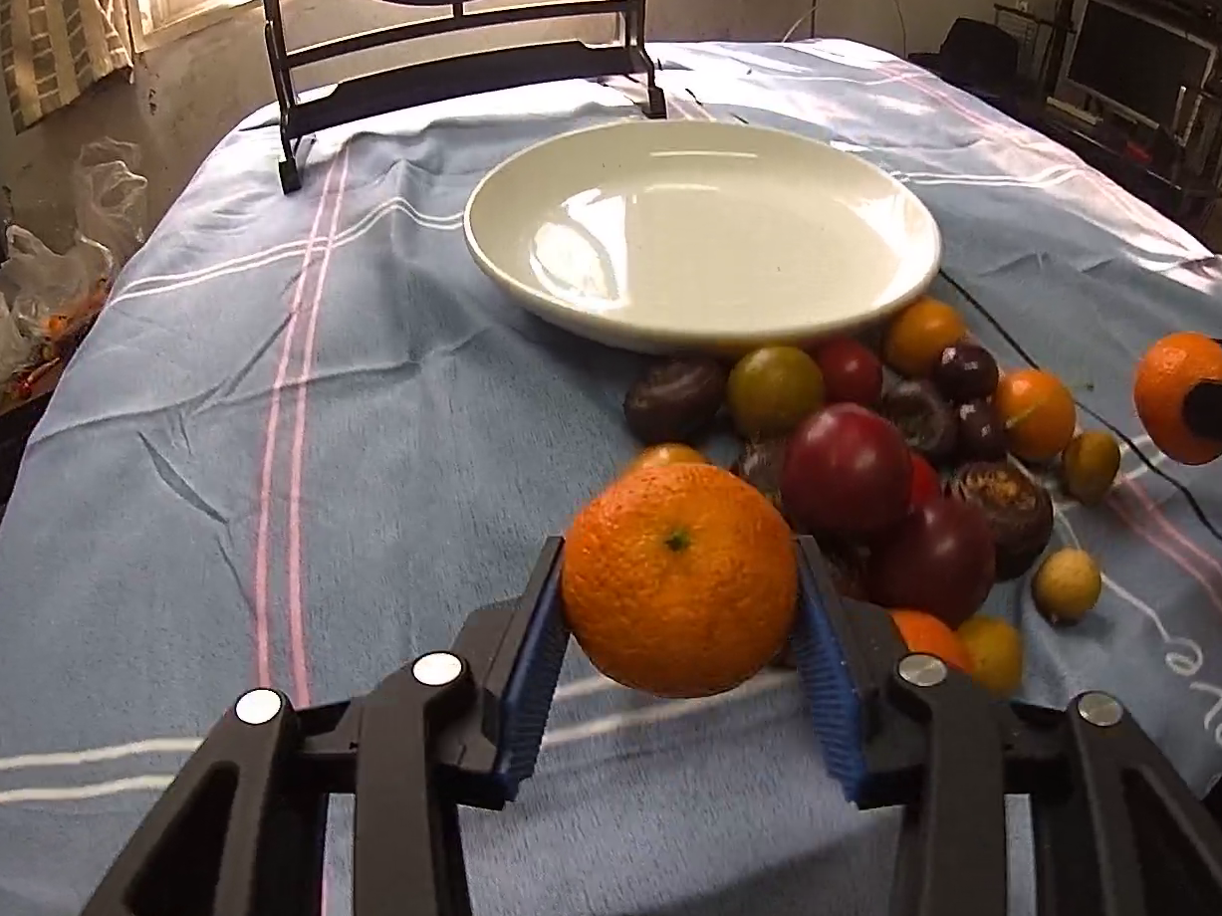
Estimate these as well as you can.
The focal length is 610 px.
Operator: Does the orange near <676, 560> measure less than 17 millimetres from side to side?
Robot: no
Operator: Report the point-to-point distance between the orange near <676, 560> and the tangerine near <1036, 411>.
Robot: About 185 millimetres.
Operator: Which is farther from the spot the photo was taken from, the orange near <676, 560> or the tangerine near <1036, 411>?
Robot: Looks like the tangerine.
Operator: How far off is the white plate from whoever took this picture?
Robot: 335 millimetres.
